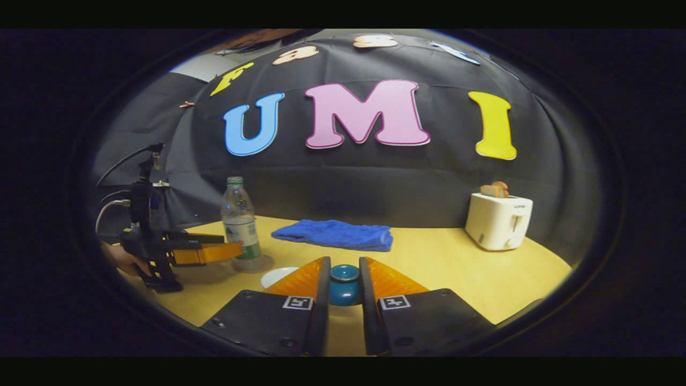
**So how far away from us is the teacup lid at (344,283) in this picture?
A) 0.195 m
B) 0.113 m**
B

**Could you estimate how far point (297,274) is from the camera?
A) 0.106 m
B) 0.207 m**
A

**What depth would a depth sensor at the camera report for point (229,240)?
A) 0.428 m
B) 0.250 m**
B

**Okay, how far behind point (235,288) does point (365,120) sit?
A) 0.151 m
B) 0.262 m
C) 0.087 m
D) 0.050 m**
B

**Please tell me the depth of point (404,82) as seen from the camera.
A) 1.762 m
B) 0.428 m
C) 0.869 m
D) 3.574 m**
B

